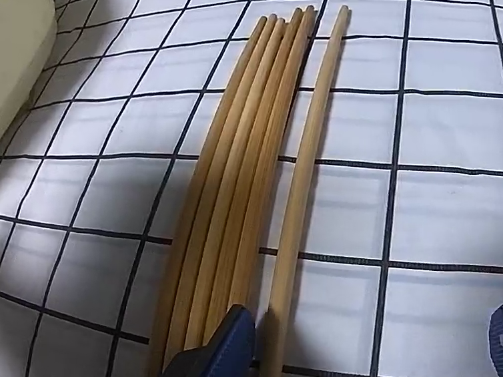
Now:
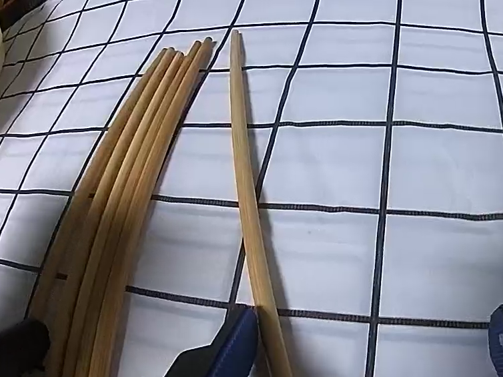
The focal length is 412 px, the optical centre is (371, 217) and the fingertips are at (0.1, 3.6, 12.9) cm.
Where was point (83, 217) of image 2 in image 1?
[192, 179]
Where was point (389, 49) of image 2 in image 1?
[488, 27]
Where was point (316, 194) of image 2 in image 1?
[447, 157]
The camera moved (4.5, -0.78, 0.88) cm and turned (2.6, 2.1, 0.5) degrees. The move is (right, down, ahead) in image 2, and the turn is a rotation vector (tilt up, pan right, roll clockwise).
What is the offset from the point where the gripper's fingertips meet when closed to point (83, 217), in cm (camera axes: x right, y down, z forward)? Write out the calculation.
Match in image 1: (192, 179)
Lens distortion: too large to triangulate
Depth by eye ≈ 14.4 cm
Right of the camera ≈ -12.3 cm
Down from the camera ≈ 0.0 cm
From the fingertips = (right, down, depth) − fingertips = (-12.3, 0.0, 14.4) − (0.1, 3.6, 12.9) = (-12.4, -3.6, 1.5) cm
Between the fingers? no
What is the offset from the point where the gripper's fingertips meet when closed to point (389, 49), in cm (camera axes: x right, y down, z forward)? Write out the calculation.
Match in image 1: (488, 27)
Lens distortion: too large to triangulate
Depth by eye ≈ 19.1 cm
Right of the camera ≈ 0.9 cm
Down from the camera ≈ -8.3 cm
From the fingertips = (right, down, depth) − fingertips = (0.9, -8.3, 19.1) − (0.1, 3.6, 12.9) = (0.8, -11.9, 6.2) cm
Between the fingers? no
